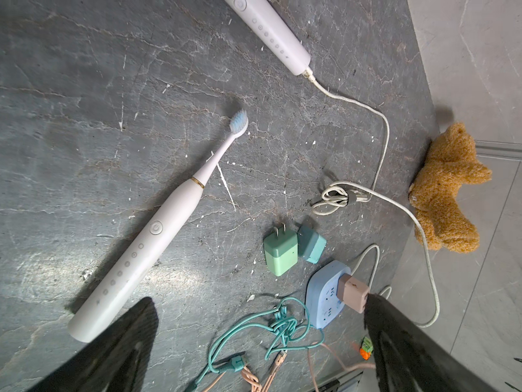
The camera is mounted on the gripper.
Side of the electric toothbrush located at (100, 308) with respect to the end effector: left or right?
left
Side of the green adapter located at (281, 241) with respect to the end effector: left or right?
right
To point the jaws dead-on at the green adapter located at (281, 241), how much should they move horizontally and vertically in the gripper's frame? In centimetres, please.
right 2.4, down 9.2
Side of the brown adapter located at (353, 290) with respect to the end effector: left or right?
right
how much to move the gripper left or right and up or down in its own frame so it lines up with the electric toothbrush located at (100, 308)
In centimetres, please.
left 12.0, down 6.0
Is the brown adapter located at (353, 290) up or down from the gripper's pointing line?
down
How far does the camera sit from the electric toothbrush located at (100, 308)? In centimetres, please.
16.3
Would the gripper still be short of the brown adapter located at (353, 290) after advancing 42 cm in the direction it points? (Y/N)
N
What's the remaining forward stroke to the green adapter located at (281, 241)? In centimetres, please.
15.4
